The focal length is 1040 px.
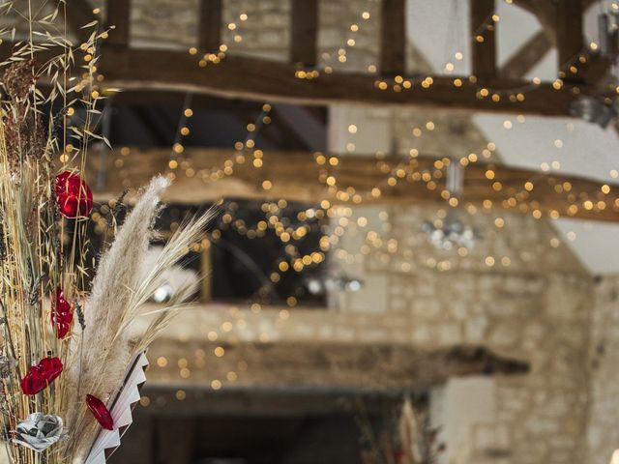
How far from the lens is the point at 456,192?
637cm

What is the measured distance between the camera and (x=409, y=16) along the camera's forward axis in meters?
7.17

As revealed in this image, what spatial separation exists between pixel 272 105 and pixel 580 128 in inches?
123

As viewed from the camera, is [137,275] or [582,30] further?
[582,30]

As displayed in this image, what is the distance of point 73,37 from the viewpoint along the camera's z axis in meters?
7.26

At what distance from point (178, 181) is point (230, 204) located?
0.97 metres

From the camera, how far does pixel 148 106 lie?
10453 mm

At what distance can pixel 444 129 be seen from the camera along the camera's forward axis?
8438 mm

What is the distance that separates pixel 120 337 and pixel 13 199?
27 centimetres

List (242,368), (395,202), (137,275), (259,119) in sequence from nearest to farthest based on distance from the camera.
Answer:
(137,275) < (395,202) < (242,368) < (259,119)

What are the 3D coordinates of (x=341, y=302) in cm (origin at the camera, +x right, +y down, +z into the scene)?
(25, 54, 795)

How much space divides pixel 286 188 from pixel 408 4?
1398 millimetres

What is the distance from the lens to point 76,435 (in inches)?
64.2

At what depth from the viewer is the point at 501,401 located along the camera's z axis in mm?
8273

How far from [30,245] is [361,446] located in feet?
32.1

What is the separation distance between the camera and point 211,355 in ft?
25.4

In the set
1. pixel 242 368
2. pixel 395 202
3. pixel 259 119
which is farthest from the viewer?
pixel 259 119

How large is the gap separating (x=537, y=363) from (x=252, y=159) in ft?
11.1

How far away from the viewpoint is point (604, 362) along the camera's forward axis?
8.34 meters

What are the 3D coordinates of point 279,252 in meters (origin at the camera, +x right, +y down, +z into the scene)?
(-0.27, 0.19, 9.30)

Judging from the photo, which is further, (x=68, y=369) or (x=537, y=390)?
(x=537, y=390)

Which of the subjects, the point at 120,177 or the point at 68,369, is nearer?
the point at 68,369

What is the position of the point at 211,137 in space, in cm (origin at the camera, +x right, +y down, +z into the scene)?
(-103, -99, 1096)
